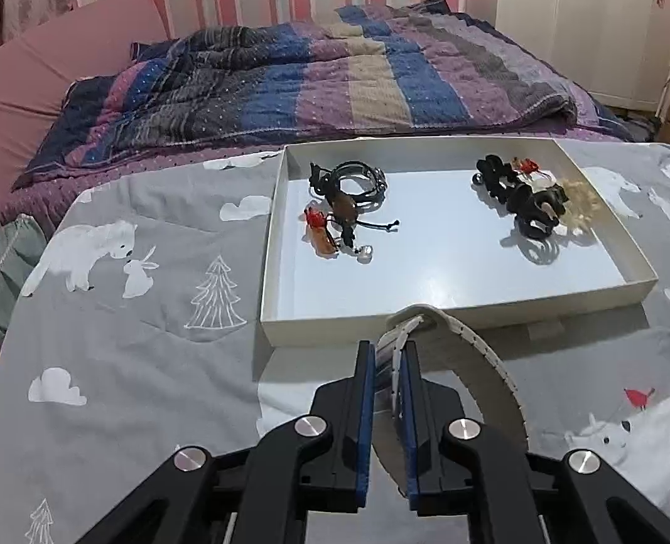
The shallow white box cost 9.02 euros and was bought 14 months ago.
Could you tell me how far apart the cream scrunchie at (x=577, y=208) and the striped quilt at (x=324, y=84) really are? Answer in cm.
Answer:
approx. 104.9 centimeters
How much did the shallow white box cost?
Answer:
9.02 euros
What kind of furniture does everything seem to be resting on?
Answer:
A bed
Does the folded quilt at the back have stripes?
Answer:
Yes, it does
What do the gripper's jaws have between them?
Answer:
A pale, curved band
